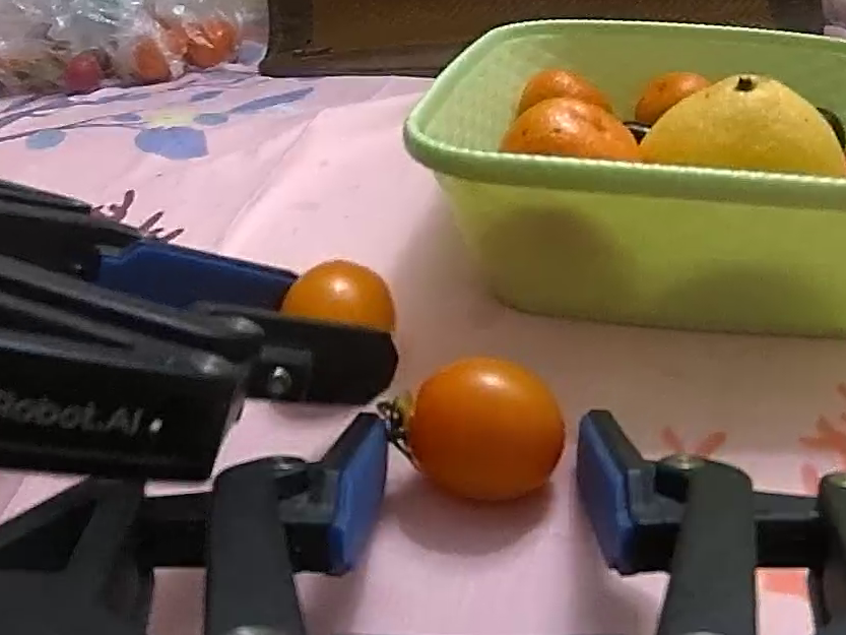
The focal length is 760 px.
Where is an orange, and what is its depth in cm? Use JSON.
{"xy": [573, 129], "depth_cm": 19.5}
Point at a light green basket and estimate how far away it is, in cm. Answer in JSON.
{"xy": [578, 239], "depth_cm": 18.9}
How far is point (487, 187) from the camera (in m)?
0.185
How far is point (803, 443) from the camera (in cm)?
16.4
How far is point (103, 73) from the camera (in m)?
0.495
